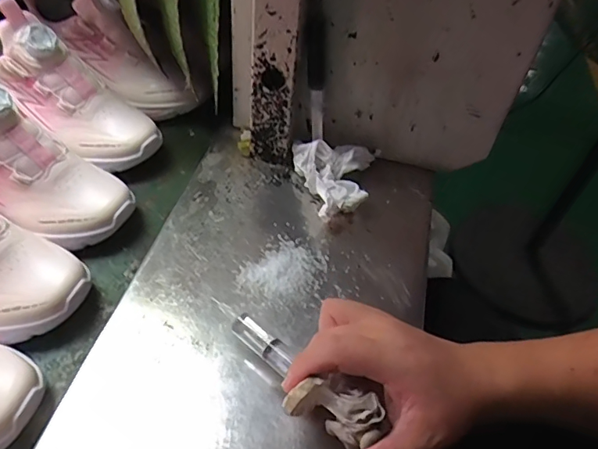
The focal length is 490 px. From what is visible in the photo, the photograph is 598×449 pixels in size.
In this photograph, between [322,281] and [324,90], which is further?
[324,90]

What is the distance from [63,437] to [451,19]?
1.382 ft

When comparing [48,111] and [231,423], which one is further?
[48,111]

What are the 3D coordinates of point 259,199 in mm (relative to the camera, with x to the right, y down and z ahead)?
(-38, -24, 470)

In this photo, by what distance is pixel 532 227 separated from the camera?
56.93 inches

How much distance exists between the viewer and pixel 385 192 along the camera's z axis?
0.49 m

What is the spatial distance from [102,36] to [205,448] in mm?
448

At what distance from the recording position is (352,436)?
287mm

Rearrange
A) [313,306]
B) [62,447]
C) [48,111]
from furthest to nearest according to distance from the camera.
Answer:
1. [48,111]
2. [313,306]
3. [62,447]

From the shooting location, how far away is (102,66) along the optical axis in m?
0.56

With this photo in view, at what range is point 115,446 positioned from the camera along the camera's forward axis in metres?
0.31

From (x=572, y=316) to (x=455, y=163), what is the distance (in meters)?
1.53

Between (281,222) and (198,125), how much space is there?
193 mm

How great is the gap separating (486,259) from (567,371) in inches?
51.42

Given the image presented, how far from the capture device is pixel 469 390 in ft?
0.99

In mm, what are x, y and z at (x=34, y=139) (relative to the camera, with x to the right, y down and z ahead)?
(-230, -74, 424)

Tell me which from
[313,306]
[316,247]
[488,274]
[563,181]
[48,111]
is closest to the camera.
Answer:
[313,306]

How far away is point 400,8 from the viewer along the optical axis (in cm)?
40.4

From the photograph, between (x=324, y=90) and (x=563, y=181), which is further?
(x=563, y=181)

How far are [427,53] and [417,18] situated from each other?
0.114 ft

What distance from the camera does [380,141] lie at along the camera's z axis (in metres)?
0.51

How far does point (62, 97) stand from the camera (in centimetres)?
48.5

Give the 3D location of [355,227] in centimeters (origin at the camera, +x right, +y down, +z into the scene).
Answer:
(5.3, 0.3, 45.7)
